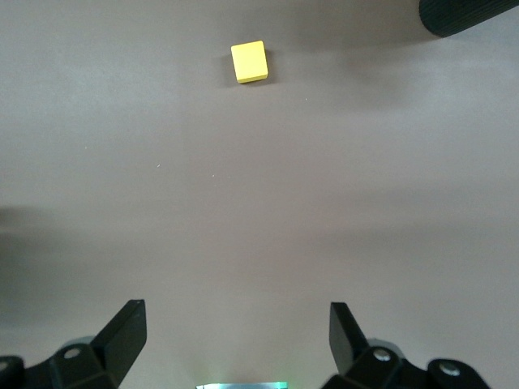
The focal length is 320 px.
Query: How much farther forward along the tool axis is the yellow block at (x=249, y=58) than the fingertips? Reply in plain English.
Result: To be level with the yellow block at (x=249, y=58), the gripper must still advance 13.5 inches.
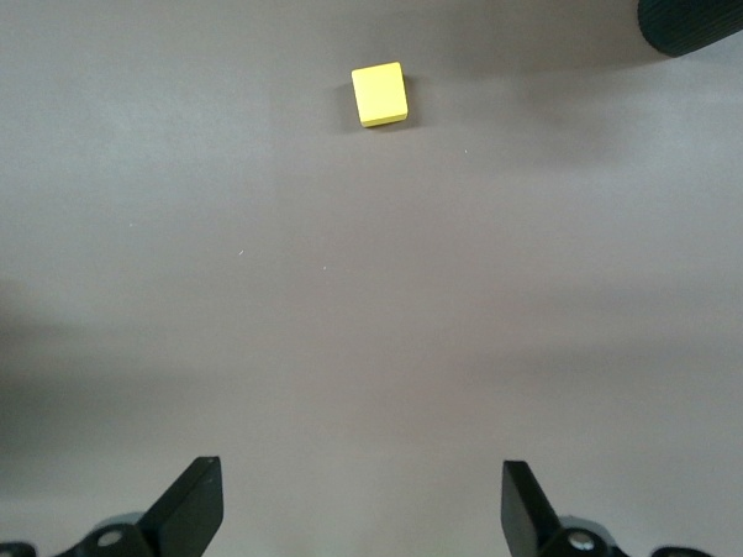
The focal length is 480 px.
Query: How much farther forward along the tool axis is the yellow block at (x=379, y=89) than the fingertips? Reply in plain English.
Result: To be level with the yellow block at (x=379, y=89), the gripper must still advance 13.5 inches.
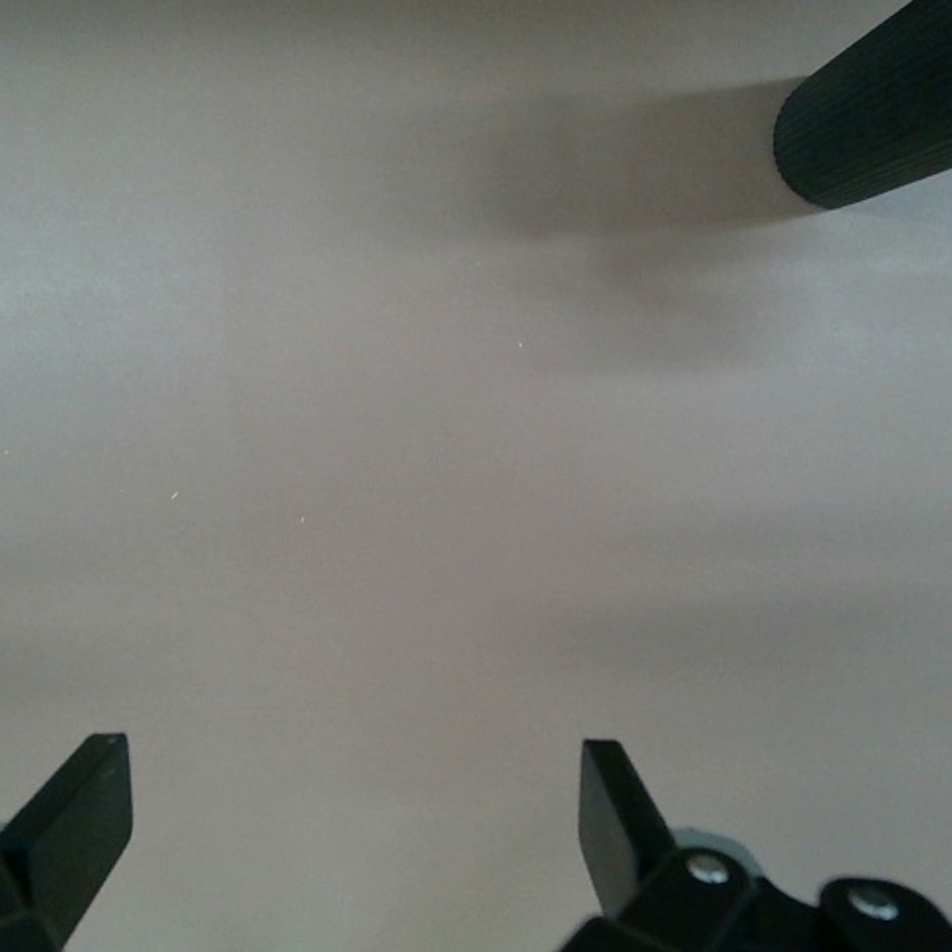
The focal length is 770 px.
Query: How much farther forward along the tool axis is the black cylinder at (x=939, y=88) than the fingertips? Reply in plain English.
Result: To be level with the black cylinder at (x=939, y=88), the gripper must still advance 9.7 inches.
